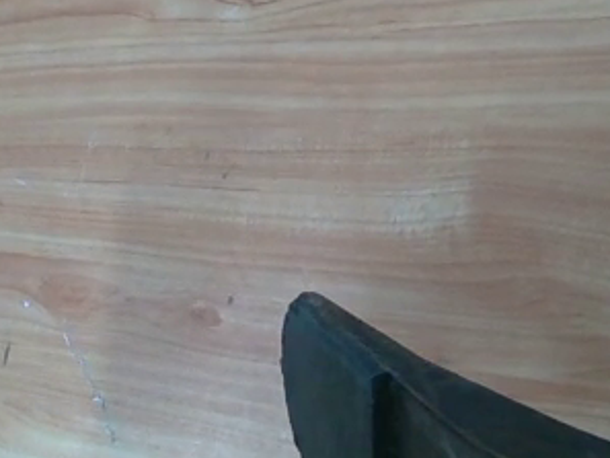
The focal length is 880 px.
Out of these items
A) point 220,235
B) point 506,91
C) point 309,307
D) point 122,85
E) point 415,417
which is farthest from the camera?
point 122,85

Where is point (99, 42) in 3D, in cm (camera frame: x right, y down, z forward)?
(-6.6, -6.0, 27.6)

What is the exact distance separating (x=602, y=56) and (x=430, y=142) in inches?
1.66

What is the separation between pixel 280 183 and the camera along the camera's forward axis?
246 mm

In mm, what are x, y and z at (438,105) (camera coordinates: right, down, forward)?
(32, -31, 234)

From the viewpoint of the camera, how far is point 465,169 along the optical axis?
22.9 centimetres

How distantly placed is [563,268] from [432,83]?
2.16 inches

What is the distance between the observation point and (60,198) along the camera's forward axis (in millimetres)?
272

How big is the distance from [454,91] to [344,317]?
0.12m

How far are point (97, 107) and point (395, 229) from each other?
102 mm

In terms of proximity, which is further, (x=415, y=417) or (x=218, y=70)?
(x=218, y=70)

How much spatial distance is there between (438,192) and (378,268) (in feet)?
0.08

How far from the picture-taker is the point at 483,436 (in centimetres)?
8.9

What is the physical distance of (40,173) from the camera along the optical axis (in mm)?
276

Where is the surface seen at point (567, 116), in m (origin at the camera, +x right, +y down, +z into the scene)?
(0.059, -0.026, 0.223)

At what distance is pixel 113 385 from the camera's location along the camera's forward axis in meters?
0.25

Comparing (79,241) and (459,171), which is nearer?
(459,171)

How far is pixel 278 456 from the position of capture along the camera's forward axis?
9.21 inches

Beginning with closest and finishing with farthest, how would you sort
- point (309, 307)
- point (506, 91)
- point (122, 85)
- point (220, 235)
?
1. point (309, 307)
2. point (506, 91)
3. point (220, 235)
4. point (122, 85)

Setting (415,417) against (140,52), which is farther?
(140,52)

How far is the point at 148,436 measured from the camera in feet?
0.81

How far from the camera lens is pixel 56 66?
0.920ft

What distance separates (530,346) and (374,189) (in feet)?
0.17
